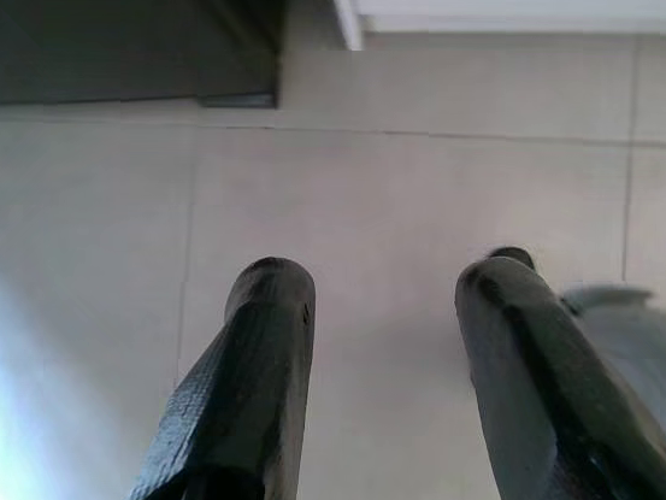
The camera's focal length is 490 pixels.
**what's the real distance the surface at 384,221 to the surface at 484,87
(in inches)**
About 8.0in, straight-line.

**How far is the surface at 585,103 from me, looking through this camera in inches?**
It's roughly 23.0in from the lens.

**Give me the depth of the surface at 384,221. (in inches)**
Looks like 24.4in.

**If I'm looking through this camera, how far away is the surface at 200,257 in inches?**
Close to 26.1in.

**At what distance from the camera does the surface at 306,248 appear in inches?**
The camera is 24.9in from the surface at 306,248.

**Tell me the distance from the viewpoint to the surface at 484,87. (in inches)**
Close to 23.7in.

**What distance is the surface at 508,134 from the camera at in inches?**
Roughly 23.5in.

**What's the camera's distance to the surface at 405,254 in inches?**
Its depth is about 24.2in.

